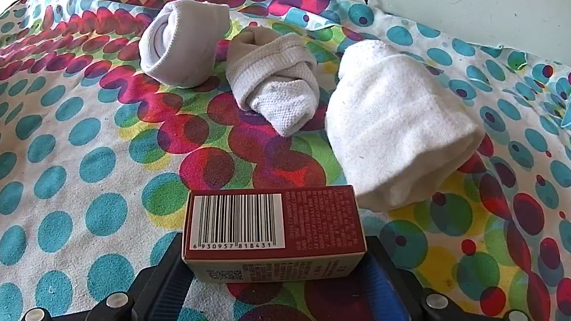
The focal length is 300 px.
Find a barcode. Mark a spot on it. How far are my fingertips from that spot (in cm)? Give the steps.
Where the fingertips would meet: at (278, 247), depth: about 12.9 cm
Barcode: at (226, 221), depth: about 10.1 cm
Ahead = object depth - fingertip depth = 10.1 - 12.9 = -2.8 cm
Right of the fingertips: about -1.8 cm
Down from the fingertips: about -1.7 cm
Straight-line distance = sqrt(ahead^2 + right^2 + down^2) = sqrt((-2.8)^2 + (-1.8)^2 + (-1.7)^2) = 3.7 cm
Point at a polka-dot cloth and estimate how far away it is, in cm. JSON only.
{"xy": [68, 185], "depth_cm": 14.2}
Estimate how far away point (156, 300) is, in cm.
7.5
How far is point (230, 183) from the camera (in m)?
0.15
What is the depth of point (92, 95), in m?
0.19
